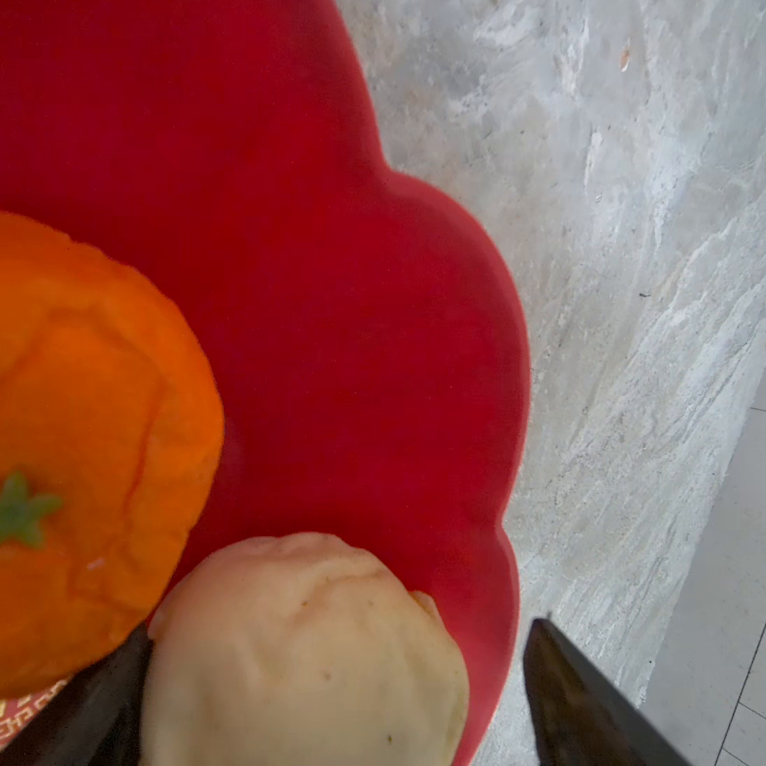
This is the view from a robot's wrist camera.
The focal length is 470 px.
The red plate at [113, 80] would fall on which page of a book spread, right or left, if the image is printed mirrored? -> right
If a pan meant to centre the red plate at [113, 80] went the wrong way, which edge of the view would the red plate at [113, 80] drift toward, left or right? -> left
